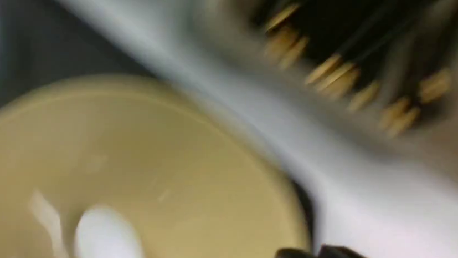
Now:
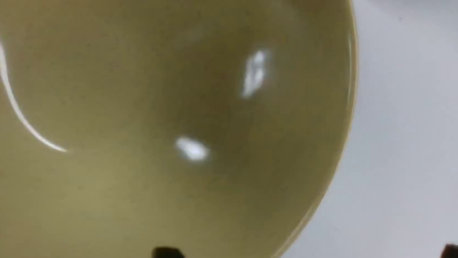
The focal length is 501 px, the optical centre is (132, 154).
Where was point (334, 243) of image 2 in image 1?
out of view
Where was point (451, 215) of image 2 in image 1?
out of view
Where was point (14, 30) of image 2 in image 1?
[67, 207]
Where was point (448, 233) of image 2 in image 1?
out of view
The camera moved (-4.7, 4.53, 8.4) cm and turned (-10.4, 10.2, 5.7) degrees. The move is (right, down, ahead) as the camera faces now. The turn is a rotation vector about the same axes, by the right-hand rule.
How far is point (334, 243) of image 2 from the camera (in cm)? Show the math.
Match in image 1: out of view, so can't triangulate
Depth by eye ≈ 32.9 cm
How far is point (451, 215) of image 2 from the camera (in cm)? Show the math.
Match in image 1: out of view, so can't triangulate
Depth by eye ≈ 34.6 cm
